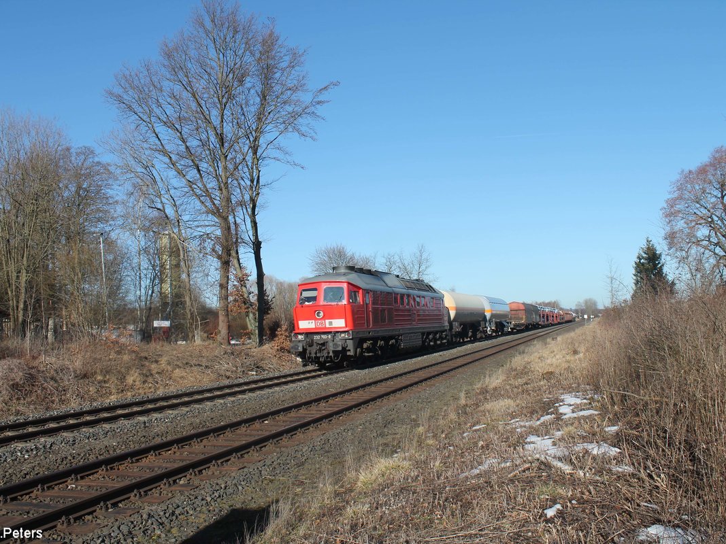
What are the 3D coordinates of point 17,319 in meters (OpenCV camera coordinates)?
(-17.49, 2.40, 27.66)

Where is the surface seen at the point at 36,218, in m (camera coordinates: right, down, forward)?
(-17.85, -2.91, 29.86)

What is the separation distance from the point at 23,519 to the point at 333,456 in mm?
4051

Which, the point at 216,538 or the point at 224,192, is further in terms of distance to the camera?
the point at 224,192

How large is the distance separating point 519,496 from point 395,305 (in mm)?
18515

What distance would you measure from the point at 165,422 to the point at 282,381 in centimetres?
614

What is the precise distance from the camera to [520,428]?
762 cm

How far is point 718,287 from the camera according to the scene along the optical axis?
22.2 feet

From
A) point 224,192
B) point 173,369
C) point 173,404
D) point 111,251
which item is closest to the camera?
point 173,404

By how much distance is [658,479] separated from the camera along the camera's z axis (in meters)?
4.31

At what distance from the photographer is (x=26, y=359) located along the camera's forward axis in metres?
14.9

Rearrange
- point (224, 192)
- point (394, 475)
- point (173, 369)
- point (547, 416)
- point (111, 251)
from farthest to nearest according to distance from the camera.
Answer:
point (111, 251), point (224, 192), point (173, 369), point (547, 416), point (394, 475)

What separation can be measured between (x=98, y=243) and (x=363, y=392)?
23.5 meters

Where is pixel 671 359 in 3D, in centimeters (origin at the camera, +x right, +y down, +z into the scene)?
(356, 101, 614)

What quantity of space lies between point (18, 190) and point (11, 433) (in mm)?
24146

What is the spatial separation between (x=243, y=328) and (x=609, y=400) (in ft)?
135

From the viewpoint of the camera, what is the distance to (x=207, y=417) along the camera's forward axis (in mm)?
11081

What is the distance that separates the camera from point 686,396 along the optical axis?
5.20 m

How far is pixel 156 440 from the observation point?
9.00m

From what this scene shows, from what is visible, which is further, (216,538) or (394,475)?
(394,475)

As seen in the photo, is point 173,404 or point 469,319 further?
point 469,319

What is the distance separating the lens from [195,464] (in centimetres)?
724

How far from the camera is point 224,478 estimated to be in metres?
6.93
